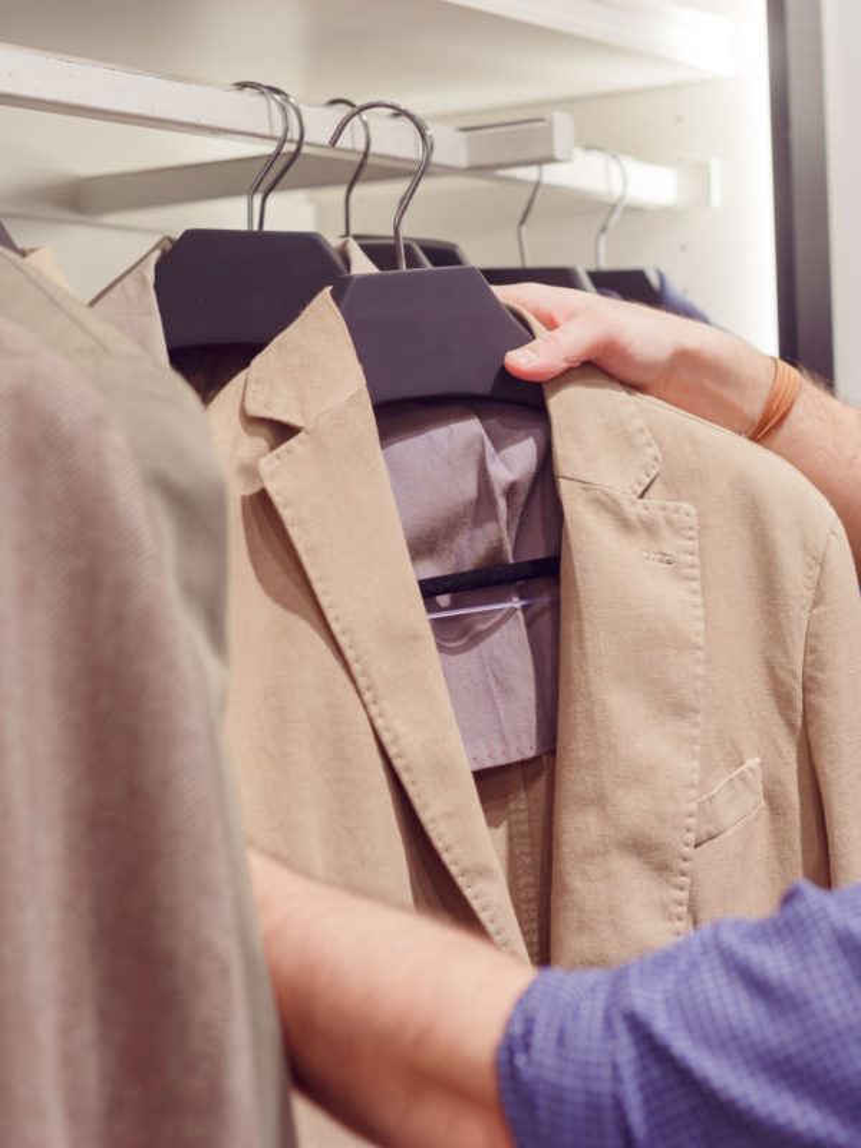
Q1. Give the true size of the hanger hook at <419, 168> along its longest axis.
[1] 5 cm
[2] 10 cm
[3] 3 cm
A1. [2] 10 cm

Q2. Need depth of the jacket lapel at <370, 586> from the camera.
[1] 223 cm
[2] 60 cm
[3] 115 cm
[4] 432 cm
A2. [3] 115 cm

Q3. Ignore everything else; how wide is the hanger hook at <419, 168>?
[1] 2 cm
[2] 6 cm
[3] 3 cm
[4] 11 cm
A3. [2] 6 cm

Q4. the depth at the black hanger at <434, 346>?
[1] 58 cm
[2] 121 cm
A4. [2] 121 cm

